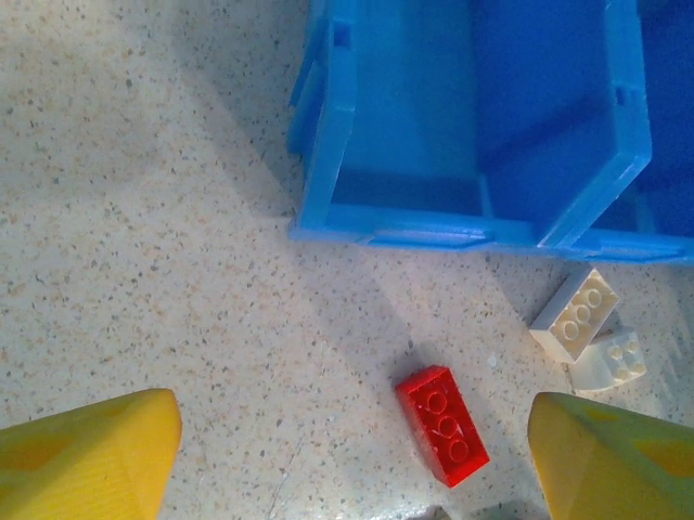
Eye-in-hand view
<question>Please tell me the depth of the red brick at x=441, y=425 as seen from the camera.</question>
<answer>The depth is 25.4 cm.</answer>
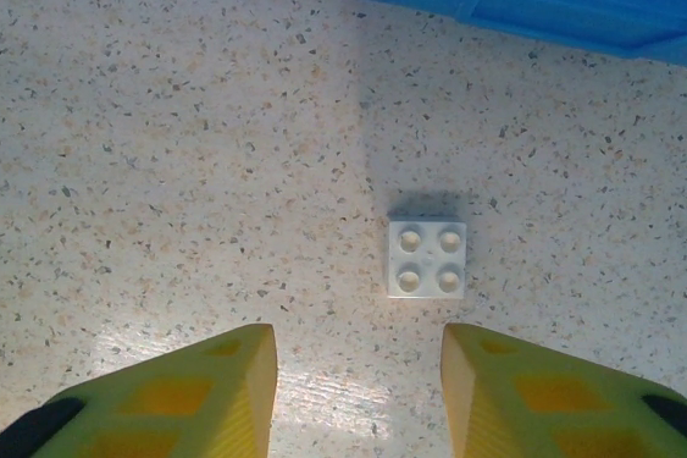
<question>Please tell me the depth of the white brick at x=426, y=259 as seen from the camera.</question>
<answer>The depth is 19.4 cm.</answer>
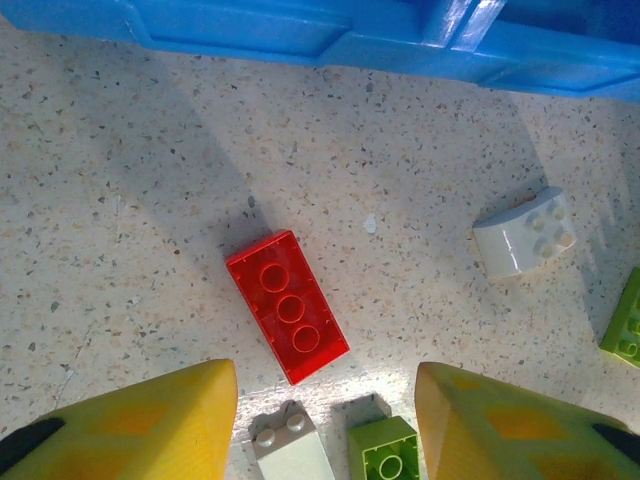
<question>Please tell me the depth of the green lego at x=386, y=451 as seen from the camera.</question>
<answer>The depth is 19.6 cm.</answer>
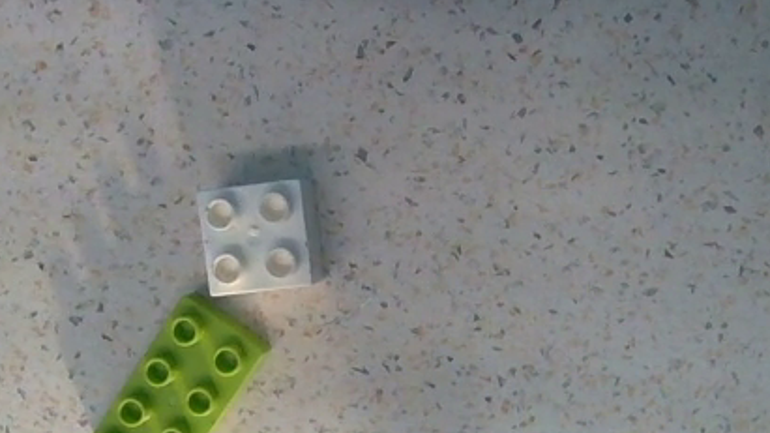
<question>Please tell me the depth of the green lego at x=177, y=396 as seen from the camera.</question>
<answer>The depth is 23.2 cm.</answer>
